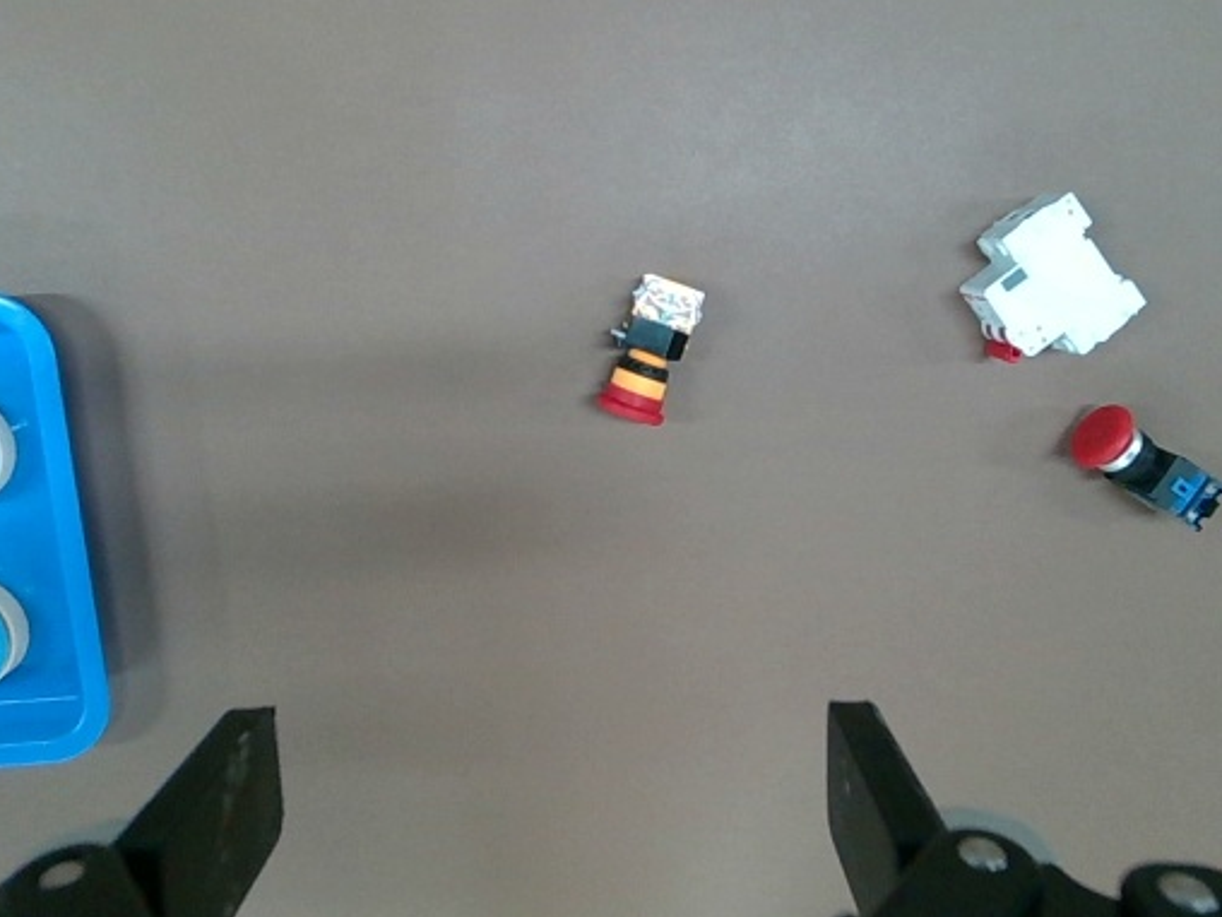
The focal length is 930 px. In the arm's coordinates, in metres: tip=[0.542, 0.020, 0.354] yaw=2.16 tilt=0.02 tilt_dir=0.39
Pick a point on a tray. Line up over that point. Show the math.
Tray: at (68, 523)
Where the gripper would land: (591, 399)
Error right in the picture ≈ -0.280 m
Error up in the picture ≈ -0.058 m
Picture right, in the arm's axes = (cos(yaw), sin(yaw)) = (cos(2.16), sin(2.16)) = (-0.556, 0.831)
Picture up, in the arm's axes = (-sin(yaw), cos(yaw)) = (-0.831, -0.556)
Move = error right * picture right + error up * picture up = -0.280 * (-0.556, 0.831) + (-0.058) * (-0.831, -0.556) = (0.204, -0.200) m
Goal = tip + move = (0.542, 0.020) + (0.204, -0.200) = (0.746, -0.180) m
Distance to move = sqrt(0.204^2 + (-0.200)^2) = 0.286 m
Already lined up (within 0.02 m)? 0.286 >= 0.02, so no
